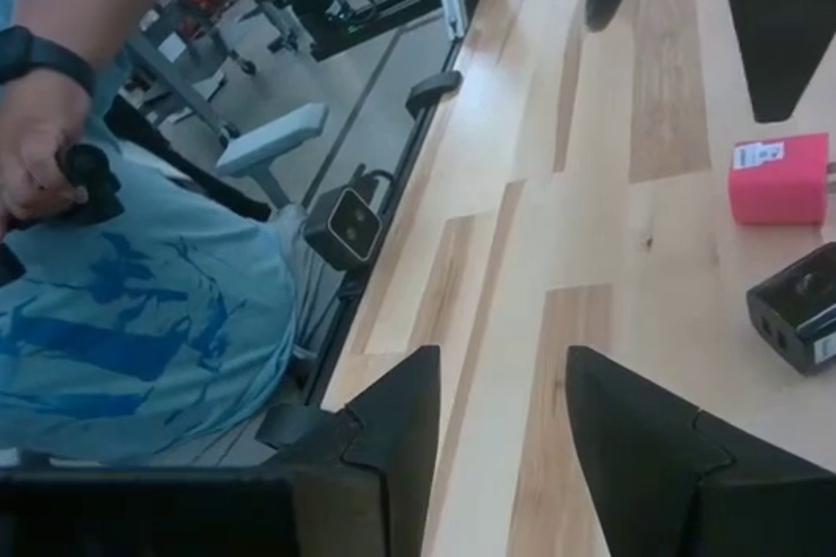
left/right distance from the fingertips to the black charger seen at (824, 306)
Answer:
right by 12.4 cm
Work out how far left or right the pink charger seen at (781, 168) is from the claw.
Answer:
right by 13.6 cm
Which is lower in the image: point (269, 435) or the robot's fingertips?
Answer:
point (269, 435)
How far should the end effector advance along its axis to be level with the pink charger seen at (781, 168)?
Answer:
13.7 cm
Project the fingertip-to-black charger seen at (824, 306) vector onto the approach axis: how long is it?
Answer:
7.5 cm
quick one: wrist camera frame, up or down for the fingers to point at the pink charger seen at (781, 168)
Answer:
up
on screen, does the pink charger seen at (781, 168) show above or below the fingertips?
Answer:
above
